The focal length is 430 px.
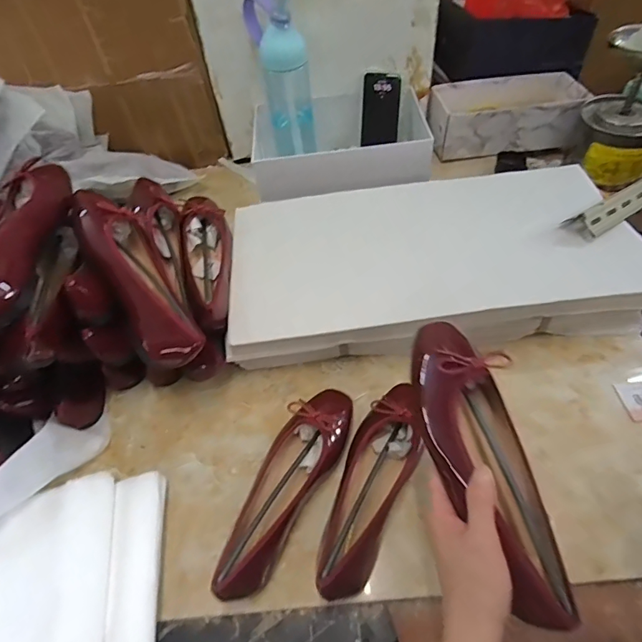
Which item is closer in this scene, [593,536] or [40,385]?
[593,536]

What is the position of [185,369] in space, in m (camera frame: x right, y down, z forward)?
(-0.175, 0.062, 0.560)

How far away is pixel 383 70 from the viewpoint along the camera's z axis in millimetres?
775

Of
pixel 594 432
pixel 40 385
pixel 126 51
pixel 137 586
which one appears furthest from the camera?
pixel 126 51

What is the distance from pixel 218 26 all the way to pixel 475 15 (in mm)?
474

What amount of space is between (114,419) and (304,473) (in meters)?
0.273

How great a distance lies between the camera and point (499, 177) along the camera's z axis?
0.660 meters

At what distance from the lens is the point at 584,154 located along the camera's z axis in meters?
0.758

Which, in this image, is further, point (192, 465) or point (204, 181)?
point (204, 181)

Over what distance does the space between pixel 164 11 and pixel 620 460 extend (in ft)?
3.039

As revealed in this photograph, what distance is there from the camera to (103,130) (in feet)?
2.756

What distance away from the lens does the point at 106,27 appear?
0.734m

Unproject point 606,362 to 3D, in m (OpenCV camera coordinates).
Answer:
(0.366, 0.053, 0.557)

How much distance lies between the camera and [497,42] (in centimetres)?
85.9

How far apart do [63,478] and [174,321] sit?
250 mm

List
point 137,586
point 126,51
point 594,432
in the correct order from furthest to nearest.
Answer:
1. point 126,51
2. point 594,432
3. point 137,586

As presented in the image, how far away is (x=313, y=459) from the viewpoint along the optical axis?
0.477 meters

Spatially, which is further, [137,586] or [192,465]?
[192,465]

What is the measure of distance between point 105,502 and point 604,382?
1.970ft

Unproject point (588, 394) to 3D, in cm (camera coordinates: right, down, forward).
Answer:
(32.7, 9.0, 53.2)

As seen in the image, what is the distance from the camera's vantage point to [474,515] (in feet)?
1.054

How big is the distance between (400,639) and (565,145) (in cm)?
82.8

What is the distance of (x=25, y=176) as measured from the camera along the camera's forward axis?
486 mm
